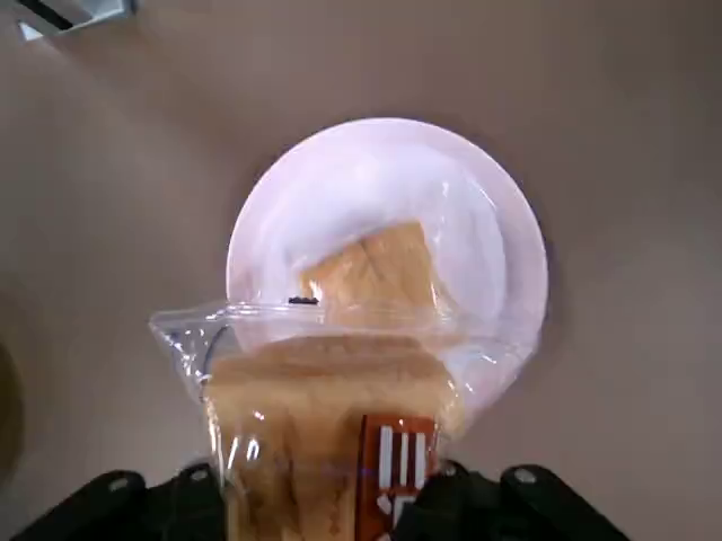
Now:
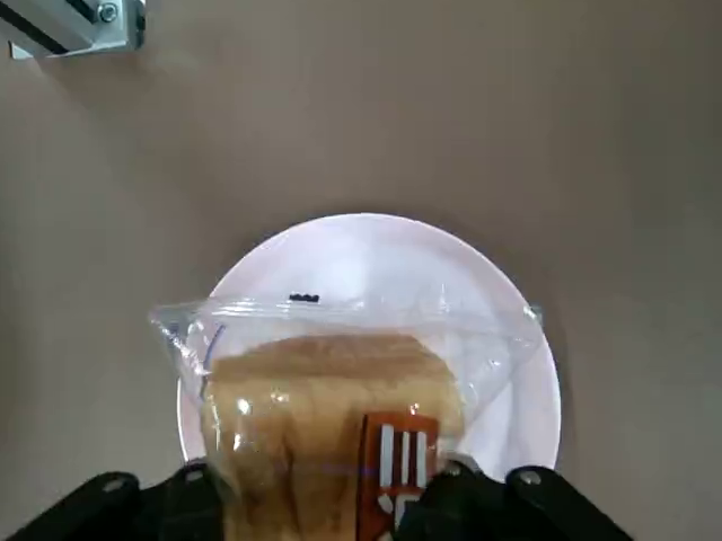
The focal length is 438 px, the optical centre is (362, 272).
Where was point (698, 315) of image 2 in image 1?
[664, 168]
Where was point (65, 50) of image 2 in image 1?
[70, 24]
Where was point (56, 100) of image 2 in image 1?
[71, 74]
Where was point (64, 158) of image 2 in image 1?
[88, 125]
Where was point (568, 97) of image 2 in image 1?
out of view
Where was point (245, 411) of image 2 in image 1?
moved
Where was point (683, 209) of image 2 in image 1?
[641, 78]
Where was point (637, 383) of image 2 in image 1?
[619, 235]
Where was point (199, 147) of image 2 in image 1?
[207, 94]
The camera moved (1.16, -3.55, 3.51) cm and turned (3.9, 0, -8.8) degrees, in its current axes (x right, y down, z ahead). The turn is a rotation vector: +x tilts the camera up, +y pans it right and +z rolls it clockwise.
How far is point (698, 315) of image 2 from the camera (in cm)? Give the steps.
Same point in image 1: (664, 168)
Lens distortion: small
With the camera's turn undone = (664, 168) rotated by (-3.9, 0, 8.8) degrees = (671, 246)
Shift in y = 246 − 315 = -69 px
Pixels from centre = 246 − 272 = -26 px
Depth = (focal length × move down − pixels from centre × move ahead) / shift = (438 × (-3.55) − (-26) × 3.51) / (-69) = (-1554.9 − (-91.26)) / (-69) = -1463.64 / (-69) = 21.2 cm
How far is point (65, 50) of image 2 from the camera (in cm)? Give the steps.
Same point in image 1: (70, 24)
Lens distortion: small
With the camera's turn undone = (70, 24) rotated by (-3.9, 0, 8.8) degrees = (119, 22)
Shift in x = 119 − 65 = 54 px
Pixels from centre = 119 − 362 = -243 px
Depth = (focal length × move right − pixels from centre × move ahead) / shift = (438 × 1.16 − (-243) × 3.51) / 54 = (508.08 − (-852.93)) / 54 = 1361.01 / 54 = 25.2 cm
